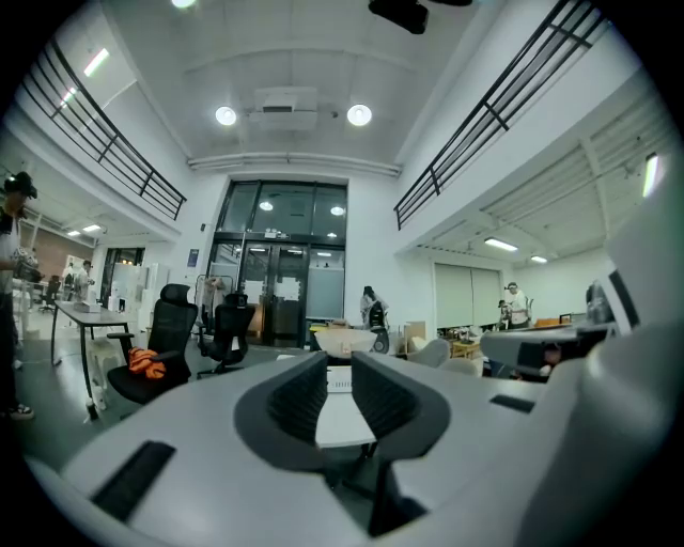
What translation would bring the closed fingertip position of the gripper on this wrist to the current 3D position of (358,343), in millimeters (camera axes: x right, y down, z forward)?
(67, 220, 488)

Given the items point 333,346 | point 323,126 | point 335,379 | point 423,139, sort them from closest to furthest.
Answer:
point 335,379 < point 333,346 < point 423,139 < point 323,126

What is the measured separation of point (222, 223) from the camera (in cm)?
360.8

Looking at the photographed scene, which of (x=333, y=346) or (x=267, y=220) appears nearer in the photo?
(x=333, y=346)

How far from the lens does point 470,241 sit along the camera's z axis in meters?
2.61

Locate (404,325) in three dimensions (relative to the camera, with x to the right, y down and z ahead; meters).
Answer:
(1.319, 1.053, 3.056)

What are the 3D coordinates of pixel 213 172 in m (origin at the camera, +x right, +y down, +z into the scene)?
(-3.563, -2.864, 3.427)

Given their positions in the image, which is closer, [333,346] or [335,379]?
[335,379]

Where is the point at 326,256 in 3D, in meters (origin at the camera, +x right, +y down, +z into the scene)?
(-0.300, -0.387, 3.734)

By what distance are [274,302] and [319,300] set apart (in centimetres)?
99.1

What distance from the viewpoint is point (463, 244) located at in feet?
10.43

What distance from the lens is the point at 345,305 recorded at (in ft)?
10.80

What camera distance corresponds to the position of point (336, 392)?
1.635 feet

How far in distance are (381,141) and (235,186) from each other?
4180 mm

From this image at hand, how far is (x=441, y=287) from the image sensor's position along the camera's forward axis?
3692 millimetres

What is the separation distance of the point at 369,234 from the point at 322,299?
6.065 ft

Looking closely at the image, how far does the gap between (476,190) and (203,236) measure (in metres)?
5.11

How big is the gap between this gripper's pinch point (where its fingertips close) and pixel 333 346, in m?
0.56

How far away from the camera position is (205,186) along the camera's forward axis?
331.3 cm

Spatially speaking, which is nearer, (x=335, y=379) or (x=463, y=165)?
(x=335, y=379)

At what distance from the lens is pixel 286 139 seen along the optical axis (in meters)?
3.45

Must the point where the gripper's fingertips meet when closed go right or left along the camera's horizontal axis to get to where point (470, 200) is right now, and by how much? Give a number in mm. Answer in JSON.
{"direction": "right", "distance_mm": 1601}

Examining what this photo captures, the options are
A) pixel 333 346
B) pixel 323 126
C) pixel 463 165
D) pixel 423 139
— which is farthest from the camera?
pixel 323 126

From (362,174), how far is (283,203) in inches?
89.44

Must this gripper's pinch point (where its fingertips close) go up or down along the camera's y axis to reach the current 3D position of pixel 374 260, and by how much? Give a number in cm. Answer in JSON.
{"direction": "up", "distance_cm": 35.4}

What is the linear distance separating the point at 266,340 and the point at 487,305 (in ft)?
19.96

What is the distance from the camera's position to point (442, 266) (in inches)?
150.80
